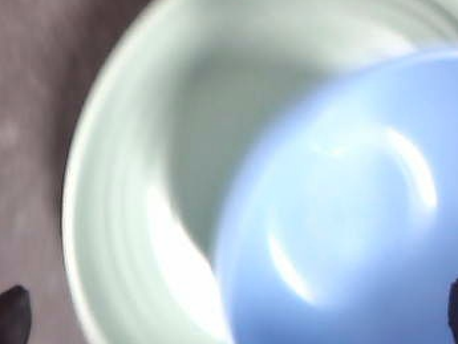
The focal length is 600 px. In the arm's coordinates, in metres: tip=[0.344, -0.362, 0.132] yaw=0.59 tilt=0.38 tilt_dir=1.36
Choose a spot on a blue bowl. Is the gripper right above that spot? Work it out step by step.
Blue bowl: at (437, 166)
Where the gripper would land: (169, 210)
Gap right in the image ≈ 0.104 m
Gap up in the image ≈ 0.013 m
Image right, in the arm's axes = (cos(yaw), sin(yaw)) = (cos(0.59), sin(0.59)) = (0.831, 0.556)
Image up, in the arm's axes = (-sin(yaw), cos(yaw)) = (-0.556, 0.831)
Move = gap right × image right + gap up × image up = 0.104 × (0.831, 0.556) + 0.013 × (-0.556, 0.831) = (0.079, 0.069) m
New position = tip + move = (0.344, -0.362) + (0.079, 0.069) = (0.423, -0.293) m
Distance to move = √(0.079² + 0.069²) = 0.105 m
Lined up (within 0.02 m)? 0.105 ≥ 0.02, so no
